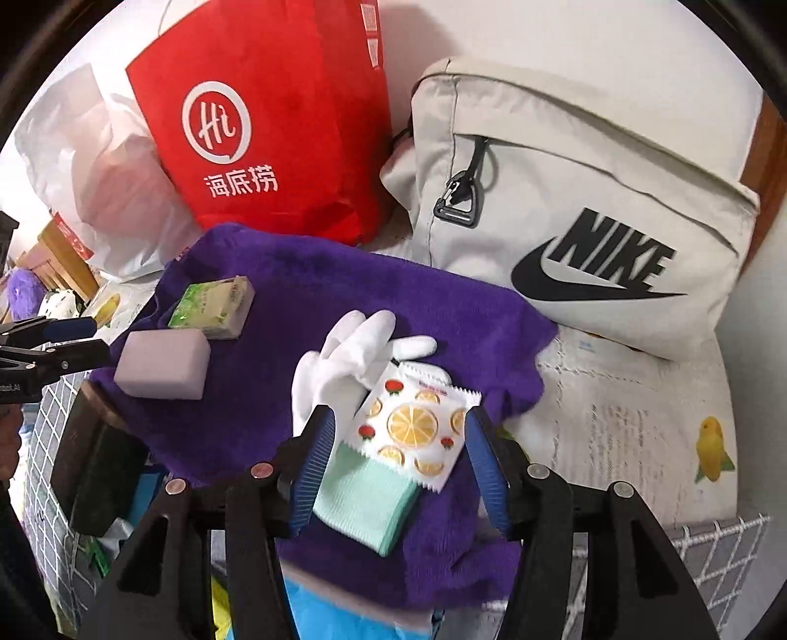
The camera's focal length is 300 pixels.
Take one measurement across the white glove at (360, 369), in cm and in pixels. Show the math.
True span ≈ 9.9 cm
Endpoints: (292, 408), (422, 335)
Span in the image = √((422 − 292)² + (408 − 335)²) = 149 px
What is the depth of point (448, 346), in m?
0.207
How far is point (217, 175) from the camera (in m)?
0.222
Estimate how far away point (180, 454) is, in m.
0.168
